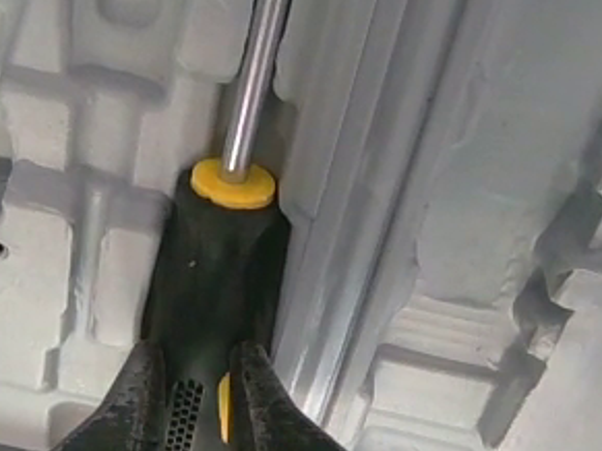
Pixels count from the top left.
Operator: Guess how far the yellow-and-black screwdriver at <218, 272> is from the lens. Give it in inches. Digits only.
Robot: 5.3
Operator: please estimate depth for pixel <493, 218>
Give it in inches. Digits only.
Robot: 5.1
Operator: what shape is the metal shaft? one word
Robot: Cylindrical
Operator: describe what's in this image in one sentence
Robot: A screwdriver with a black and yellow handle sits in a molded gray case, with dark gripper fingers at the bottom edge of the view.
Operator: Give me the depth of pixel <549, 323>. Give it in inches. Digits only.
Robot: 5.4
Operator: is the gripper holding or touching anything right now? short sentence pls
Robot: The fingers are over the lower end of the screwdriver handle, but it's not clear if they're touching it.
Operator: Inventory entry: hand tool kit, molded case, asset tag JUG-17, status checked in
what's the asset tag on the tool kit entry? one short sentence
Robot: The asset tag is JUG-17.
